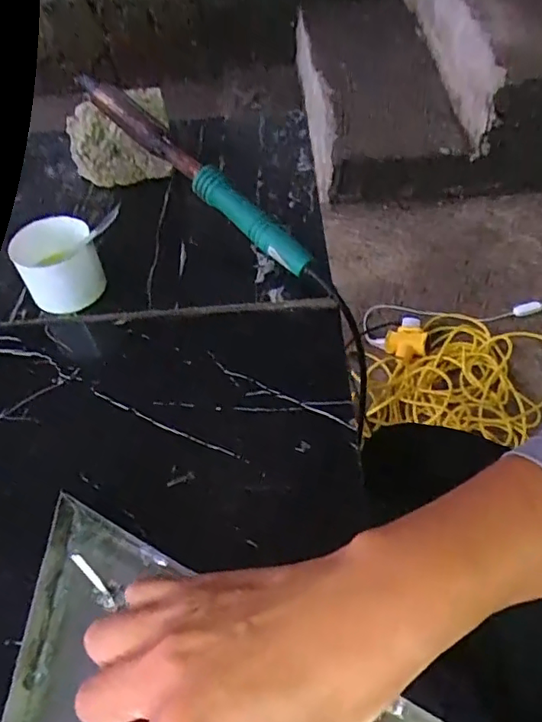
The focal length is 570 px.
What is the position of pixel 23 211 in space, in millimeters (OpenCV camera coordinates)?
(-263, -159, 610)

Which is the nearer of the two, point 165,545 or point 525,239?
point 165,545

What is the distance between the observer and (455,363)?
44.83 inches

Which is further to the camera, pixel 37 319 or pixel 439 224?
pixel 439 224

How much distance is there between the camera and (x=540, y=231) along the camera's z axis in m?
1.44

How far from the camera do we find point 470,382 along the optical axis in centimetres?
111.3

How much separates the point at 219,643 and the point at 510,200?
5.170ft

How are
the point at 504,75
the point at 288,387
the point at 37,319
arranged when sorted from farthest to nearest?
the point at 504,75 → the point at 37,319 → the point at 288,387

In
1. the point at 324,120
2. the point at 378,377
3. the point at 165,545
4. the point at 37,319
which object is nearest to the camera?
the point at 165,545

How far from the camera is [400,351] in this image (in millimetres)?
1163

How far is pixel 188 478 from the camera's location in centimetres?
38.4

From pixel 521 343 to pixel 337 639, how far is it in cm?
108.3

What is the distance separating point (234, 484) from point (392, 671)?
0.565ft

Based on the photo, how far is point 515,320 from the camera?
125.9cm

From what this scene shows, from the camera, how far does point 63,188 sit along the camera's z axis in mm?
598

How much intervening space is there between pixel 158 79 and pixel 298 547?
2102 mm

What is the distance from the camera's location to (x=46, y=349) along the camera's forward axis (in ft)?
1.53

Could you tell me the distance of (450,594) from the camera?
242 mm

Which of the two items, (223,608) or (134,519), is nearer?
(223,608)

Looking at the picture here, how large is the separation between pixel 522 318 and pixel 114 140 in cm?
99.5

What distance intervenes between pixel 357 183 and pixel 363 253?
0.23m

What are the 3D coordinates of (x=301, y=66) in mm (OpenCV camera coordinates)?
(117, -1117, 2181)

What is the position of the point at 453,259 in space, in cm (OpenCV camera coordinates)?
(44.2, -24.6, 138.9)
